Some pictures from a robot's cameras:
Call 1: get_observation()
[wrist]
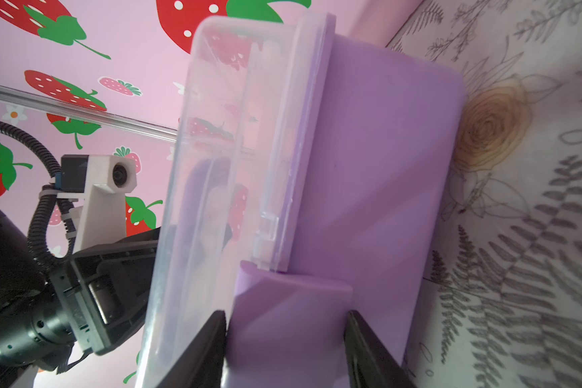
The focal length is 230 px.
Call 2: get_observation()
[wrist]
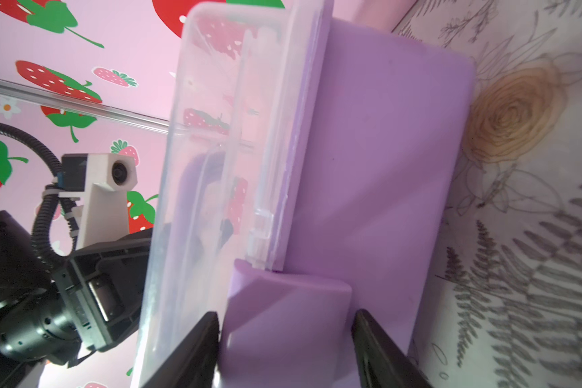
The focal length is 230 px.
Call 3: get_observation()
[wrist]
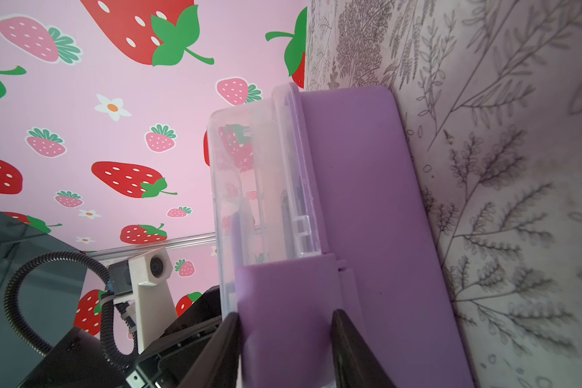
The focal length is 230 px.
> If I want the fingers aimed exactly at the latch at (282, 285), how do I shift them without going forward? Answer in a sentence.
The alignment correction needed for the latch at (282, 285) in the tool frame is 0.1 centimeters to the left and 1.6 centimeters up.
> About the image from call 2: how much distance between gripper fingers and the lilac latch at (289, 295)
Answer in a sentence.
The straight-line distance between the gripper tips and the lilac latch at (289, 295) is 2.3 centimeters.
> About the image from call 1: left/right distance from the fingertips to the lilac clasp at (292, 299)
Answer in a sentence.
I need to move sideways to line up with the lilac clasp at (292, 299), and the move is 0.3 centimeters to the right.
